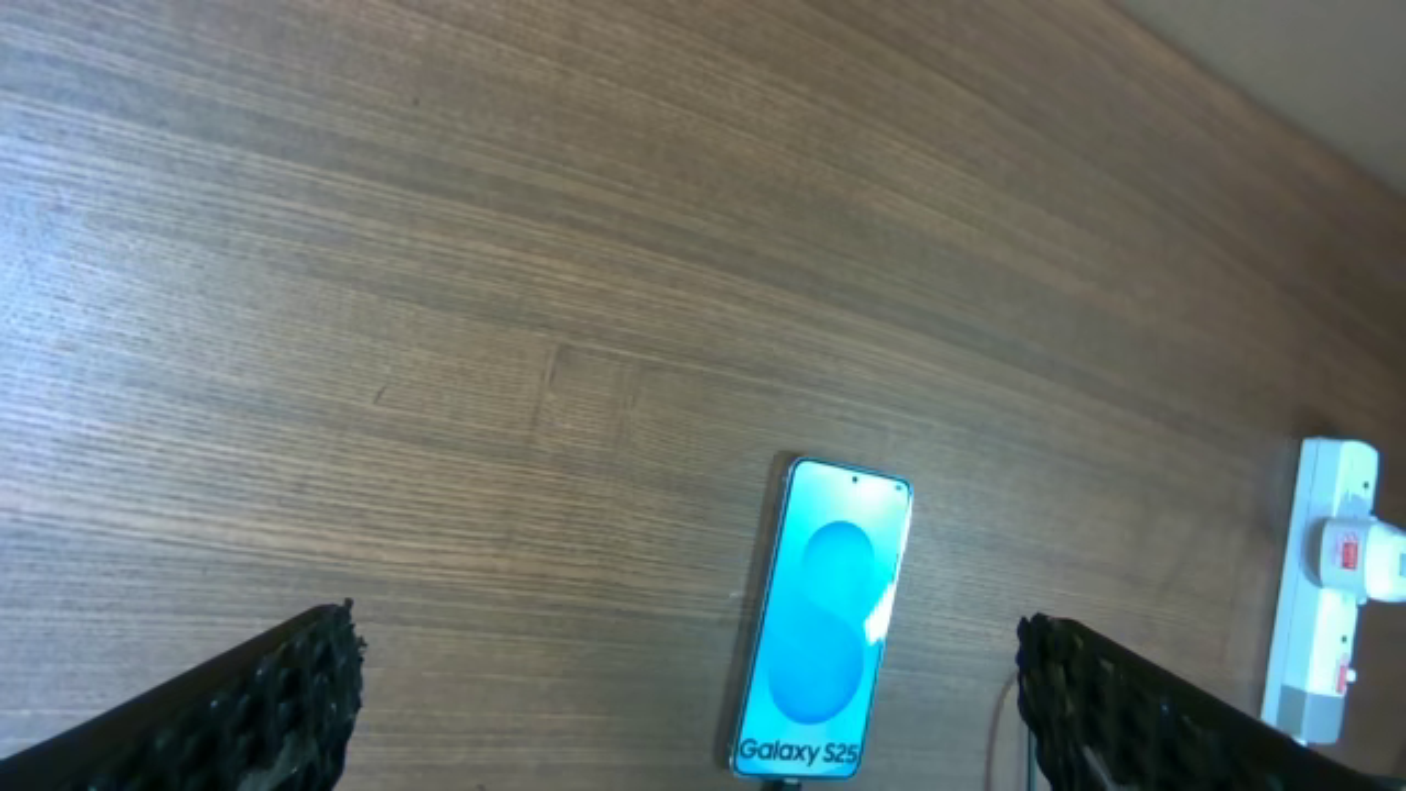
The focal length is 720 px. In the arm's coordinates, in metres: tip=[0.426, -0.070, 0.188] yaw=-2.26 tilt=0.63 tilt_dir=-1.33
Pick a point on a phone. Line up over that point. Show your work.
Phone: pixel (846, 504)
Spot straight below the gripper: (497, 496)
Gap right in the picture ≈ 0.160 m
Gap up in the picture ≈ -0.009 m
Picture right, in the arm's axes = (cos(yaw), sin(yaw)) = (cos(-2.26), sin(-2.26)) = (-0.636, -0.772)
Picture up, in the arm's axes = (-sin(yaw), cos(yaw)) = (0.772, -0.636)
Move = gap right · picture right + gap up · picture up = 0.160 · (-0.636, -0.772) + (-0.009) · (0.772, -0.636) = (-0.109, -0.118) m
Target = tip + move = (0.426, -0.070) + (-0.109, -0.118) = (0.317, -0.188) m
Distance to move = √((-0.109)² + (-0.118)²) = 0.161 m
Lined up before moving (within 0.02 m)? 0.161 ≥ 0.02, so no
